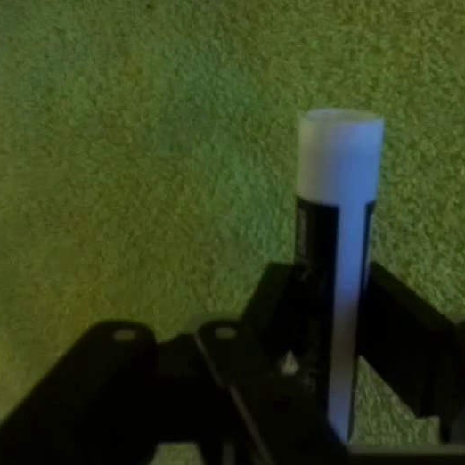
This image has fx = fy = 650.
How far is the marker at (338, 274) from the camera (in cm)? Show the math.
True span ≈ 1.6 cm
Edges: (297, 272), (366, 276)
Span in the image = √((366 − 297)² + (276 − 272)²) = 69 px
Depth = focal length × true span / span in the image = 650 × 1.6 / 69 = 15.1 cm
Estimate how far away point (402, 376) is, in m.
0.136
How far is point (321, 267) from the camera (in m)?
0.149
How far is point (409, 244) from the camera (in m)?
0.191
